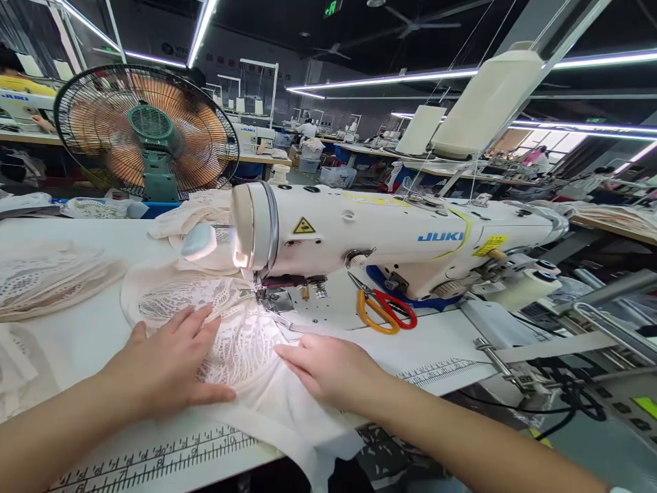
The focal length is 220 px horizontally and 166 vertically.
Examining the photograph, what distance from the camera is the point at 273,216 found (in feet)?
0.57

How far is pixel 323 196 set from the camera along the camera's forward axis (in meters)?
0.21

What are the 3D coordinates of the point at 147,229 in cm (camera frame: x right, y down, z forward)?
(-38.2, -4.7, 40.5)

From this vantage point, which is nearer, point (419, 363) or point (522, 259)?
point (419, 363)

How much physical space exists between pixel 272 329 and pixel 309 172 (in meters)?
4.49

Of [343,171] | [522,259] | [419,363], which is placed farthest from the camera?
[343,171]

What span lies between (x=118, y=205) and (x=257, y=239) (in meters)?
0.61

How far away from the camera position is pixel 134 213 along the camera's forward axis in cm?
52.0

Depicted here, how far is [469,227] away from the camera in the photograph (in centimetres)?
28.3

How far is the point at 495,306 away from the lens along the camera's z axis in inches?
18.06

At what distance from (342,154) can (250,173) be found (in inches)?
92.02

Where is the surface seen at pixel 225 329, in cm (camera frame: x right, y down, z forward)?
(-13.4, 14.1, 26.3)

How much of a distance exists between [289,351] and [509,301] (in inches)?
17.26

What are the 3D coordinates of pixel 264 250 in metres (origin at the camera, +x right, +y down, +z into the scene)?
(-0.055, 0.004, 0.178)

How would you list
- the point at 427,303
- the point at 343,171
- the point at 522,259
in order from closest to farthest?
the point at 522,259
the point at 427,303
the point at 343,171

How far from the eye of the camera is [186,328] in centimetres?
22.2

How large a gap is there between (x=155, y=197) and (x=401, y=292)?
2.409 ft

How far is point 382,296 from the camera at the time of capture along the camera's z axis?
1.390ft

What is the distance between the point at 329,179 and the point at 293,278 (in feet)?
11.55

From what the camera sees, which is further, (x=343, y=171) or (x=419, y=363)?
(x=343, y=171)

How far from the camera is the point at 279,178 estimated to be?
0.21m

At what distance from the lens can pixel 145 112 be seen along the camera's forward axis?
461mm
